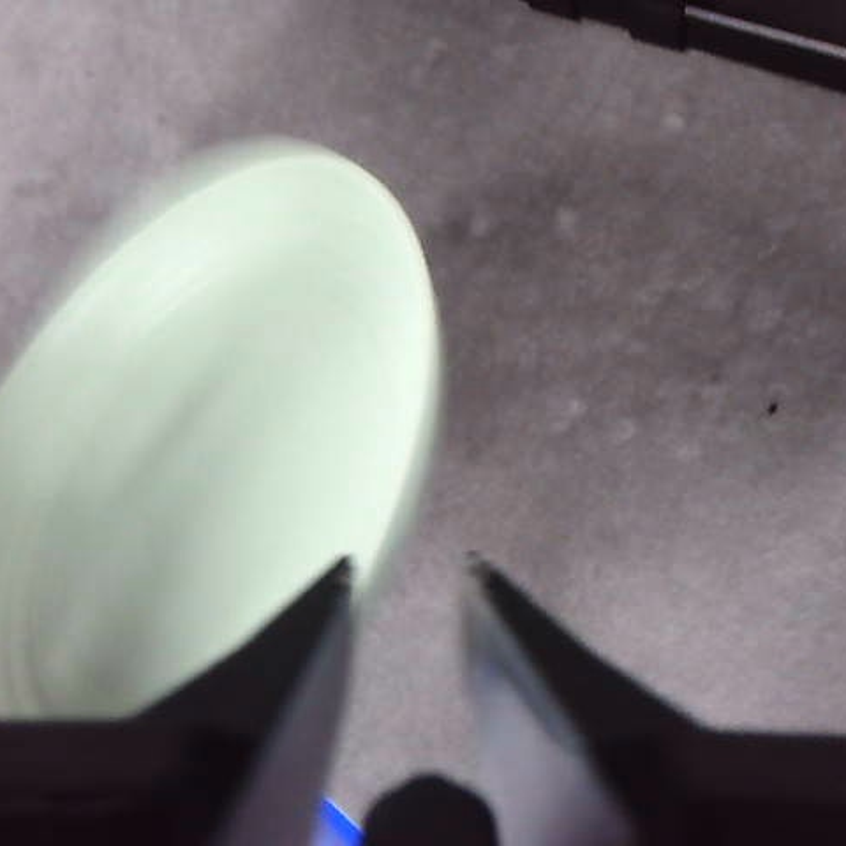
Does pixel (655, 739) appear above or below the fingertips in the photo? Below
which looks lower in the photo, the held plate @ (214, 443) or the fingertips The fingertips
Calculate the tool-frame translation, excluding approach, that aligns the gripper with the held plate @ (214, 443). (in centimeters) Left: 6.7 cm, down: 2.9 cm
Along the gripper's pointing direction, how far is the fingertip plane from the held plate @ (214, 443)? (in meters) 0.125 m
